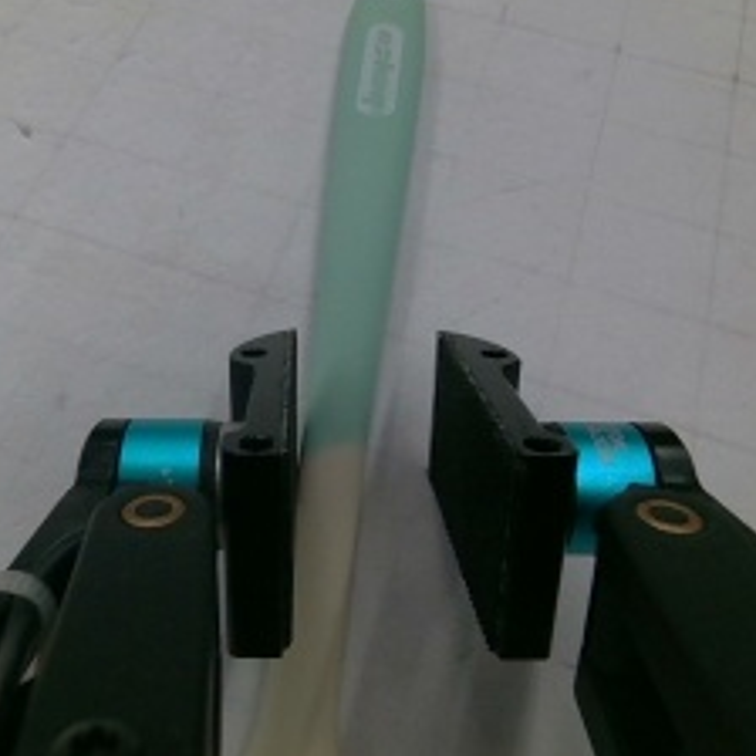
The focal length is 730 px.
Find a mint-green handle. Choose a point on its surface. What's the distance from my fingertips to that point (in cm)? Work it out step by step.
Where the fingertips would meet: pixel (363, 403), depth ≈ 11.2 cm
Mint-green handle: pixel (383, 45), depth ≈ 14.3 cm
Ahead = object depth - fingertip depth = 14.3 - 11.2 = 3.1 cm
Right of the fingertips ≈ 0.7 cm
Down from the fingertips ≈ -6.8 cm
Total distance = sqrt(ahead^2 + right^2 + down^2) = sqrt(3.1^2 + 0.7^2 + (-6.8)^2) = 7.5 cm
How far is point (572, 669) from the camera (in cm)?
9.3
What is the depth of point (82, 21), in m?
0.149
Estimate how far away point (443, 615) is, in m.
0.098
